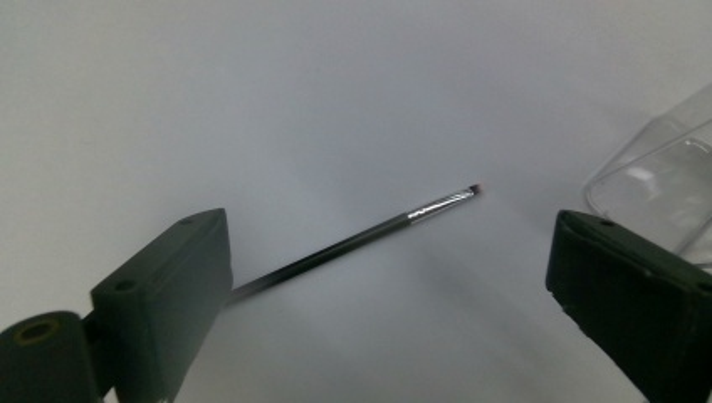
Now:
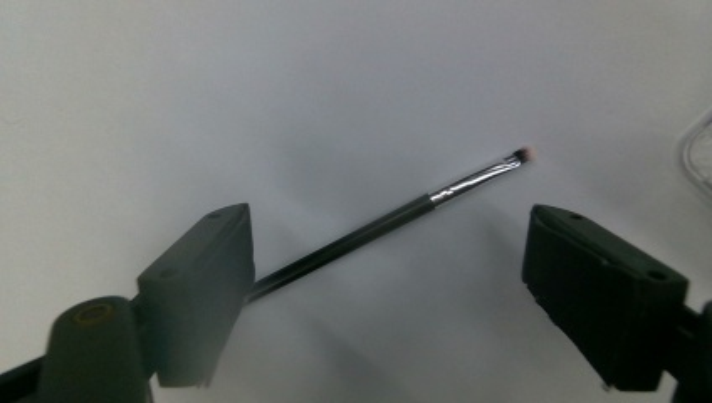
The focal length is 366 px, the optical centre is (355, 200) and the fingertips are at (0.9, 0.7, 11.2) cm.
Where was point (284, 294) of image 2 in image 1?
[267, 297]
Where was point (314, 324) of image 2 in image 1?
[300, 325]
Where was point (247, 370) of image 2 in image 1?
[228, 369]
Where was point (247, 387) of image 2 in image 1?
[226, 386]
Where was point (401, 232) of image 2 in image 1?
[382, 242]
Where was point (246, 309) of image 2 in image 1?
[223, 314]
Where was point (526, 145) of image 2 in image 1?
[478, 182]
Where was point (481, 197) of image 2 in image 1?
[446, 218]
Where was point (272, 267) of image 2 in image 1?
[256, 274]
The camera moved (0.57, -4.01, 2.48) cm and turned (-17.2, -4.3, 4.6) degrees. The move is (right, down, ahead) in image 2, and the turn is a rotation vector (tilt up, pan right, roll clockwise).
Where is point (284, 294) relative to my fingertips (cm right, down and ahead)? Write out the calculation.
Same point in image 1: (267, 297)
Lens distortion: small
With the camera's turn undone = (267, 297) rotated by (17.2, 4.3, -4.6) degrees = (302, 190)
Shift in y = 190 − 294 = -104 px
Pixels from centre = 190 − 200 = -10 px
Depth = (focal length × move down − pixels from centre × move ahead) ÷ shift = (366 × (-4.01) − (-10) × 2.48) ÷ (-104) = (-1467.66 − (-24.8)) ÷ (-104) = -1442.86 ÷ (-104) = 13.9 cm
Right of the camera = (x − centre x) × depth ÷ focal length = (284 − 355) × 13.9 ÷ 366 = -2.7 cm
Down from the camera = (y − centre y) × depth ÷ focal length = (294 − 200) × 13.9 ÷ 366 = 3.6 cm
From the fingertips = (right, down, depth) − fingertips = (-2.7, 3.6, 13.9) − (0.9, 0.7, 11.2) = (-3.6, 2.9, 2.7) cm
Between the fingers? no
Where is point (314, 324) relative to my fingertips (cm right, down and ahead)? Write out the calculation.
Same point in image 1: (300, 325)
Lens distortion: small
With the camera's turn undone = (300, 325) rotated by (17.2, 4.3, -4.6) degrees = (335, 213)
Shift in y = 213 − 324 = -111 px
Pixels from centre = 213 − 200 = 13 px
Depth = (focal length × move down − pixels from centre × move ahead) ÷ shift = (366 × (-4.01) − 13 × 2.48) ÷ (-111) = (-1467.66 − 32.24) ÷ (-111) = -1499.9 ÷ (-111) = 13.5 cm
Right of the camera = (x − centre x) × depth ÷ focal length = (314 − 355) × 13.5 ÷ 366 = -1.5 cm
Down from the camera = (y − centre y) × depth ÷ focal length = (324 − 200) × 13.5 ÷ 366 = 4.6 cm
From the fingertips = (right, down, depth) − fingertips = (-1.5, 4.6, 13.5) − (0.9, 0.7, 11.2) = (-2.4, 3.9, 2.3) cm
Between the fingers? no
